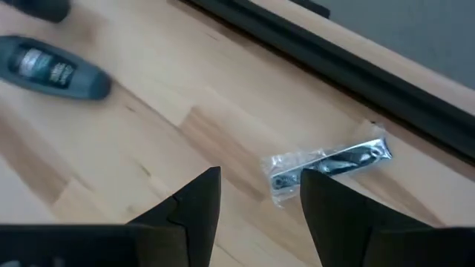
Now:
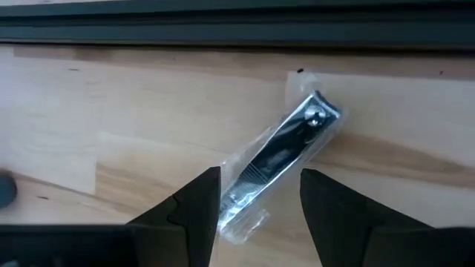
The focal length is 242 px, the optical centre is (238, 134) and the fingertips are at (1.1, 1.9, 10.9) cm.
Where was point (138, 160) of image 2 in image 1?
[230, 121]
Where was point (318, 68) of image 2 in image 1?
[386, 127]
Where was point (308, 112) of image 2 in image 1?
[373, 147]
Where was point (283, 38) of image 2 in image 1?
[378, 99]
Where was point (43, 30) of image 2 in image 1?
[215, 3]
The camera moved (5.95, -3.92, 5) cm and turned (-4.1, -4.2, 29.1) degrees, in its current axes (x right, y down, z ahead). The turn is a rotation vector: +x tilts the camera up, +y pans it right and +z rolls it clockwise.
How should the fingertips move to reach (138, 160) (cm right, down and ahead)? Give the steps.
Same point in image 1: (230, 121)
Lens distortion: small
Corrected for the turn = (230, 121) rotated by (4.1, 4.2, -29.1) degrees = (237, 105)
Disparity in x = 237 − 138 = 99 px
Pixels from centre = 237 − 238 = -1 px
Depth = (focal length × move right − pixels from centre × move ahead) ÷ disparity = (242 × 5.95 − (-1) × 5) ÷ 99 = (1439.9 − (-5)) ÷ 99 = 1444.9 ÷ 99 = 14.6 cm
Right of the camera = (x − centre x) × depth ÷ focal length = (138 − 238) × 14.6 ÷ 242 = -6.0 cm
Down from the camera = (y − centre y) × depth ÷ focal length = (160 − 134) × 14.6 ÷ 242 = 1.6 cm
From the fingertips = (right, down, depth) − fingertips = (-6.0, 1.6, 14.6) − (1.1, 1.9, 10.9) = (-7.1, -0.3, 3.7) cm
Between the fingers? no
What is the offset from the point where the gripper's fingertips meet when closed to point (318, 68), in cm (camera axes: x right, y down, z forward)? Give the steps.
Same point in image 1: (386, 127)
Lens distortion: small
Corrected for the turn = (386, 127) rotated by (4.1, 4.2, -29.1) degrees = (385, 29)
Disparity in x = 385 − 318 = 67 px
Pixels from centre = 385 − 238 = 147 px
Depth = (focal length × move right − pixels from centre × move ahead) ÷ disparity = (242 × 5.95 − 147 × 5) ÷ 67 = (1439.9 − 735) ÷ 67 = 704.9 ÷ 67 = 10.5 cm
Right of the camera = (x − centre x) × depth ÷ focal length = (318 − 238) × 10.5 ÷ 242 = 3.5 cm
Down from the camera = (y − centre y) × depth ÷ focal length = (68 − 134) × 10.5 ÷ 242 = -2.9 cm
From the fingertips = (right, down, depth) − fingertips = (3.5, -2.9, 10.5) − (1.1, 1.9, 10.9) = (2.4, -4.8, -0.4) cm
Between the fingers? no
